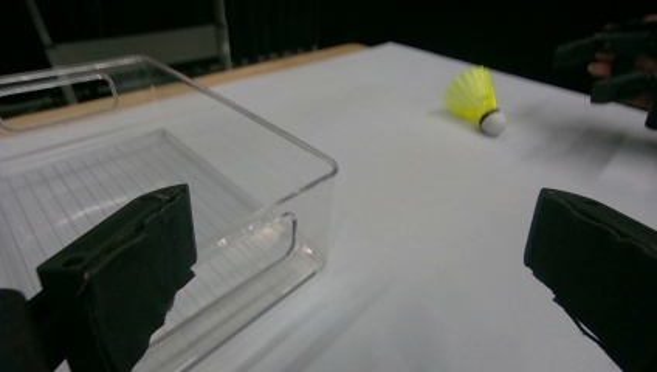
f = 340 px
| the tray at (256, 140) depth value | 23 cm |
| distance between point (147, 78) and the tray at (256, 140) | 17 cm |
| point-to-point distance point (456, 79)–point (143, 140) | 36 cm |
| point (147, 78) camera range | 32 cm |
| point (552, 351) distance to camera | 19 cm |
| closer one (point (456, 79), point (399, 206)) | point (399, 206) |
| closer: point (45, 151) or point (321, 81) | point (45, 151) |
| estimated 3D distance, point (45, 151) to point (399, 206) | 33 cm |
